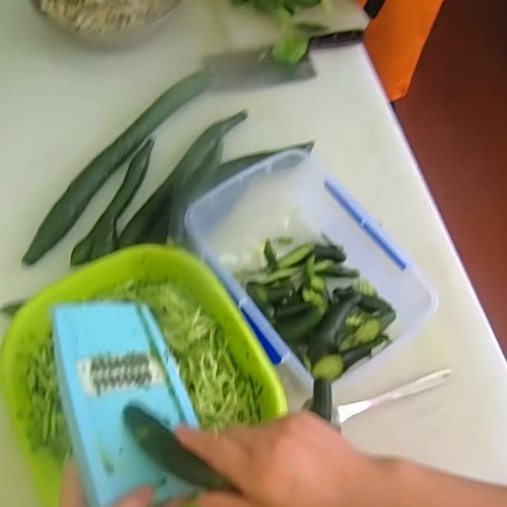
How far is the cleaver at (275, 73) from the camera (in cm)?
88.2
